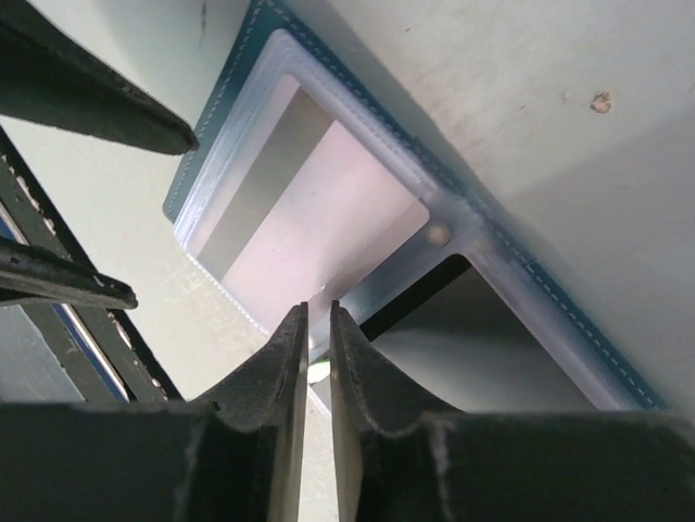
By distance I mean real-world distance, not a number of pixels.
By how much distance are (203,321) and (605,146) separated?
178mm

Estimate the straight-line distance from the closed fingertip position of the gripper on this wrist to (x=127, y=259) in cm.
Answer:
13.4

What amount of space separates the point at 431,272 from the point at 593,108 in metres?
0.054

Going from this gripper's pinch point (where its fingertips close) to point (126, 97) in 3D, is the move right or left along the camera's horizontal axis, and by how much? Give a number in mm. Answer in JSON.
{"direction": "left", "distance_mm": 48}

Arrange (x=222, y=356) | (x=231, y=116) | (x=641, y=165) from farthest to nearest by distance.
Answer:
(x=222, y=356)
(x=231, y=116)
(x=641, y=165)

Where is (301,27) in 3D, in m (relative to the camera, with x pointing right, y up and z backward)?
(-0.013, 0.063, -0.126)

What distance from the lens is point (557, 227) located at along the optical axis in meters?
0.115

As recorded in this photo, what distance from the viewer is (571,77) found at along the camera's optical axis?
101 millimetres

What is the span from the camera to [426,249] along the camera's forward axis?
128mm

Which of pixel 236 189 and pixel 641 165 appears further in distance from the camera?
pixel 236 189

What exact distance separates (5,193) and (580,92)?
31.5 centimetres

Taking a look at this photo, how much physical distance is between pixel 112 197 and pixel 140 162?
36mm

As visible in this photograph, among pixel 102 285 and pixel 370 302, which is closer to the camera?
pixel 102 285

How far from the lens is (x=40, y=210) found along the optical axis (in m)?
0.262

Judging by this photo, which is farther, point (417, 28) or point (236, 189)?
point (236, 189)

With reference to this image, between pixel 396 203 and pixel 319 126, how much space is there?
0.096 ft

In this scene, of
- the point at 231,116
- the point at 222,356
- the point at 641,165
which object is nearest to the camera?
the point at 641,165

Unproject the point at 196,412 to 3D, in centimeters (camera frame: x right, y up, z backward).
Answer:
(-1.1, -1.1, -3.3)

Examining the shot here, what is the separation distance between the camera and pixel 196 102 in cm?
16.2

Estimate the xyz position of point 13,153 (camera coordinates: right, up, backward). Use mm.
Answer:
(-191, 61, -255)

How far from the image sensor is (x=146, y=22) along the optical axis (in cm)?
15.8

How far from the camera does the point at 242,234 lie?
159 millimetres

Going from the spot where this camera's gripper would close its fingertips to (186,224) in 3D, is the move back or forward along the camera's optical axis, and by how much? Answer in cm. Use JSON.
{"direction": "forward", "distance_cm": 2.1}

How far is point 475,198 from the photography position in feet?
0.403

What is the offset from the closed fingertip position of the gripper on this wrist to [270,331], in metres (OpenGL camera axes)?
(-0.020, -0.009, -0.027)

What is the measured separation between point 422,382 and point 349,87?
89 millimetres

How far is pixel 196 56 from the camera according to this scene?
153 millimetres
